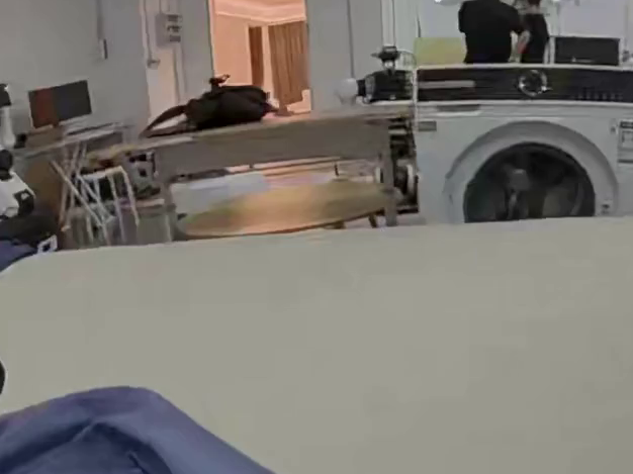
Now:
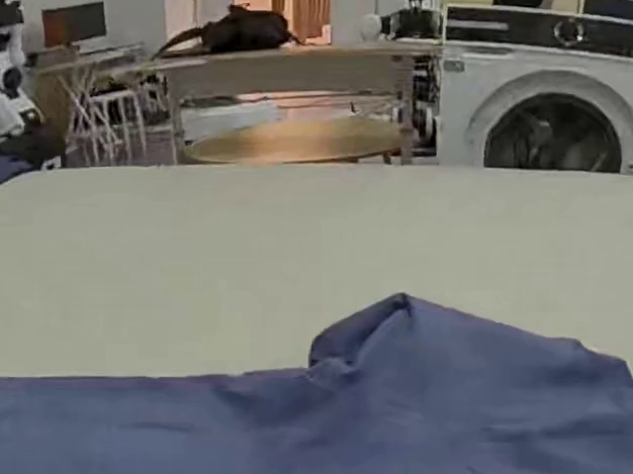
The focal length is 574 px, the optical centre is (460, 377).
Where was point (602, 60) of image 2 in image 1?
[567, 106]
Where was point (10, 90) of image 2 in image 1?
[2, 172]
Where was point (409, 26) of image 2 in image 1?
[384, 88]
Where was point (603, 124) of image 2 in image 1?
[575, 168]
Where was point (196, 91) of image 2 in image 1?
[184, 166]
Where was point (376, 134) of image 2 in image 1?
[360, 196]
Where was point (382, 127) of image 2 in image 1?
[366, 188]
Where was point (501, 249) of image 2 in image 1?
[479, 297]
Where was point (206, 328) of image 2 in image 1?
[217, 389]
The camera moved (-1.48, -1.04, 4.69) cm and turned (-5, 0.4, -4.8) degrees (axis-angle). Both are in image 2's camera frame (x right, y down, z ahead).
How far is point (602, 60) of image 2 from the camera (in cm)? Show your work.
In image 1: (567, 106)
Lens distortion: too large to triangulate
Depth by eye ≈ 118.4 cm
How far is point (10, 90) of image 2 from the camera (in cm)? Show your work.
In image 1: (2, 172)
Lens distortion: too large to triangulate
Depth by eye ≈ 257.1 cm
